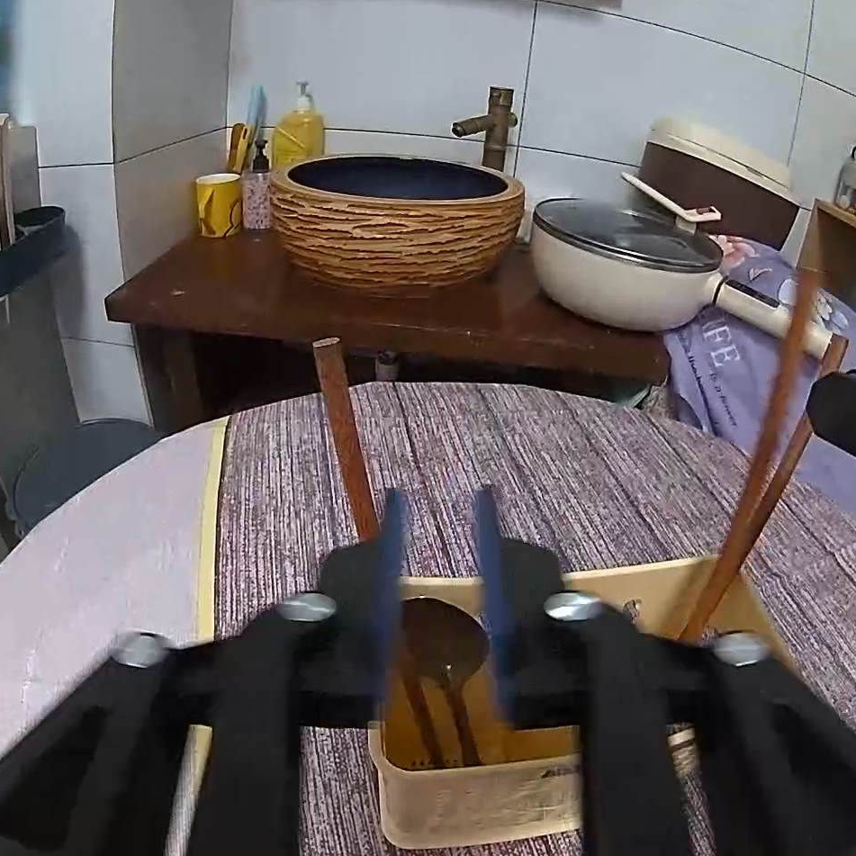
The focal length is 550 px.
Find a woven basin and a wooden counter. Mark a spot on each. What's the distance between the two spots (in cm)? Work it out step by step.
Woven basin: pixel (399, 223), depth ≈ 65.7 cm
Wooden counter: pixel (372, 313), depth ≈ 70.5 cm
Gap in the image plane ≈ 11.3 cm
Depth gap = 70.5 − 65.7 = 4.8 cm
Straight-line distance = √(gap in the image plane² + depth gap²) = √(11.3² + 4.8²) = 12.3 cm
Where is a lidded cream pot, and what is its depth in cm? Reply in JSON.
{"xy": [623, 262], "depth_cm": 64.6}
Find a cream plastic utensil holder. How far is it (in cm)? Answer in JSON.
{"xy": [469, 788], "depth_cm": 12.5}
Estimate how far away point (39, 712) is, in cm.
20.5
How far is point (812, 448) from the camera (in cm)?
60.0
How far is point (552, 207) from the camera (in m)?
0.776
